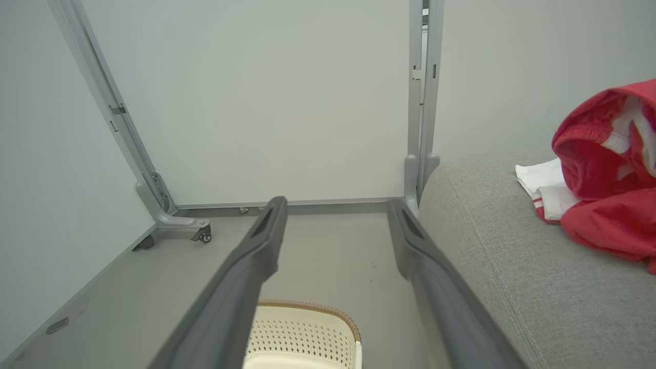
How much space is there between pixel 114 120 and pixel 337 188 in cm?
76.7

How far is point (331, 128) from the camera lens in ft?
2.636

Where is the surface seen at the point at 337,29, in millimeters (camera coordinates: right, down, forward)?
(31, -416, 671)

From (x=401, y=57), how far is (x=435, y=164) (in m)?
0.337

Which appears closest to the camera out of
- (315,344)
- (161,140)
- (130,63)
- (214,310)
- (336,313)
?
(214,310)

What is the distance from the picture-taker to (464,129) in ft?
2.445

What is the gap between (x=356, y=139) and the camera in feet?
2.655

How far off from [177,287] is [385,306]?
2.041 feet

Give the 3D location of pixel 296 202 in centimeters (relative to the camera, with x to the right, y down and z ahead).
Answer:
(-11.4, 6.9, 95.6)

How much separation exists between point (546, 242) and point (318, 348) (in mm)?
440

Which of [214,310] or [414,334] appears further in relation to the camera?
[414,334]

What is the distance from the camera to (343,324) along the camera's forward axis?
0.445 m

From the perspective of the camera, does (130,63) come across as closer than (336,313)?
No

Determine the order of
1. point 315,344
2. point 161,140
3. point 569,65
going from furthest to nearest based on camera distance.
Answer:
point 161,140 → point 569,65 → point 315,344

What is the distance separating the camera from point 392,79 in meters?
0.711

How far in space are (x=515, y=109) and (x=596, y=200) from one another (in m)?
0.548

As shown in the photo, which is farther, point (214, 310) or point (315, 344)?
point (315, 344)

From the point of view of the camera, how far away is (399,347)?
0.527 meters

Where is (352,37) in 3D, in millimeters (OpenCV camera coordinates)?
(70, -398, 674)

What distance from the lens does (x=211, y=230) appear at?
99.9cm

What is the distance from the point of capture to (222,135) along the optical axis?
0.866 meters

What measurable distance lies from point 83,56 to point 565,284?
1.181m

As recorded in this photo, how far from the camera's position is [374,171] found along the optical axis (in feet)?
2.801
